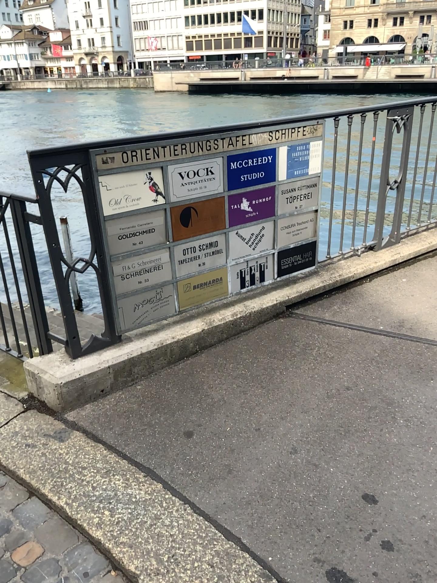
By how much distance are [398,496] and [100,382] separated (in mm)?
1438

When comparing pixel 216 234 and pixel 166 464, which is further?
pixel 216 234

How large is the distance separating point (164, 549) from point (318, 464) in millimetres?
673

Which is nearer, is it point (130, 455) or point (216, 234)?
point (130, 455)

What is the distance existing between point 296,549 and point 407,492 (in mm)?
487

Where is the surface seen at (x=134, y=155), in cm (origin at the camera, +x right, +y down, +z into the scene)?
(-38, -59, 222)

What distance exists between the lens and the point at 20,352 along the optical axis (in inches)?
107

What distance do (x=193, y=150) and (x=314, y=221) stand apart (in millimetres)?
1003

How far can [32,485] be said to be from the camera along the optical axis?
6.50 ft

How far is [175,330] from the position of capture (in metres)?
2.67

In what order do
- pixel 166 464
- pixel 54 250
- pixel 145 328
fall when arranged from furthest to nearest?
pixel 145 328, pixel 54 250, pixel 166 464

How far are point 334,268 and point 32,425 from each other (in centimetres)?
208

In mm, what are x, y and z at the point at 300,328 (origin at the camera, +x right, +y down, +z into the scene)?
(491, 253, 2879)

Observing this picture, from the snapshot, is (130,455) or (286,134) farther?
(286,134)

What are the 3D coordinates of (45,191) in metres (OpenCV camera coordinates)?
(-0.73, -0.40, 2.07)

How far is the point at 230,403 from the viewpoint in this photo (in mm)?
2324

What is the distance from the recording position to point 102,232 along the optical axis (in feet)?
7.38

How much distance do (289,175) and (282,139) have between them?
0.69ft

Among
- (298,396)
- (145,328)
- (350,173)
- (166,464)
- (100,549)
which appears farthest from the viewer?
(350,173)

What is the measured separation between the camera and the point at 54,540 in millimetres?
1769

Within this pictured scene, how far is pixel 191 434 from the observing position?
2139 millimetres

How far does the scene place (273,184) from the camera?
2.73 meters

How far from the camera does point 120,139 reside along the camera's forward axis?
2195mm
